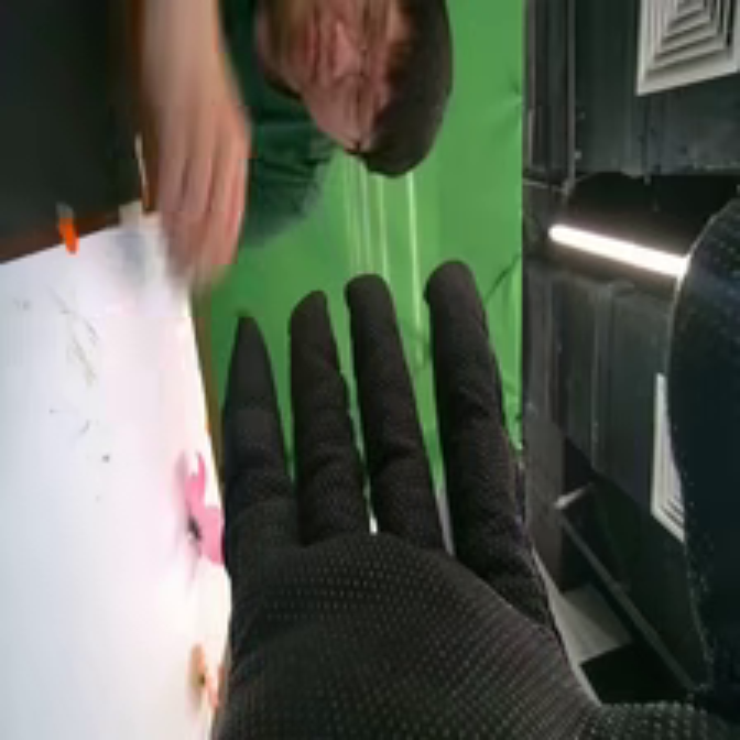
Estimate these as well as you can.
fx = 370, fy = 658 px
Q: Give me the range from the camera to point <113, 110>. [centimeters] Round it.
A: The depth is 32 centimetres.
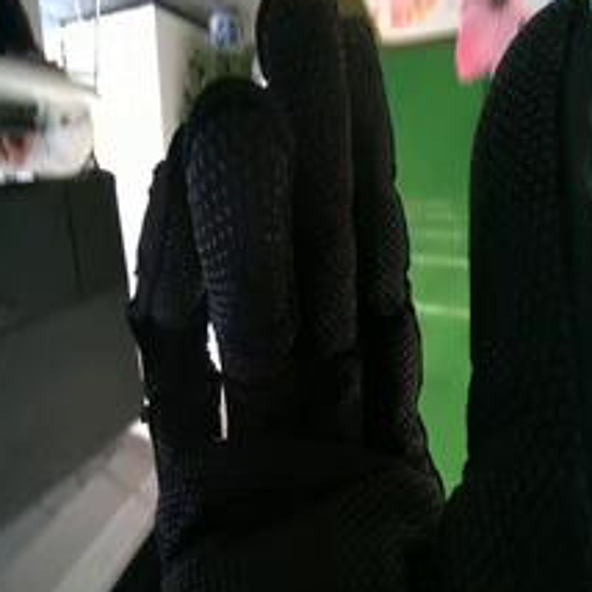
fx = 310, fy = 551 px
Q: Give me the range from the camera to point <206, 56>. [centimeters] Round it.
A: The depth is 314 centimetres.
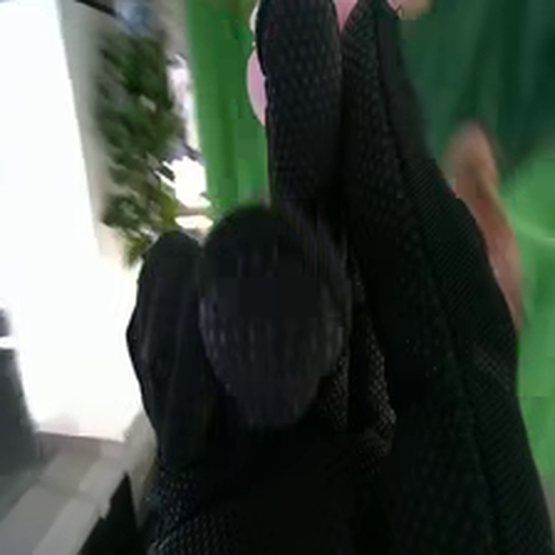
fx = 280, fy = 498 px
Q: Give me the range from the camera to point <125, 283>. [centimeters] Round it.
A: The depth is 288 centimetres.
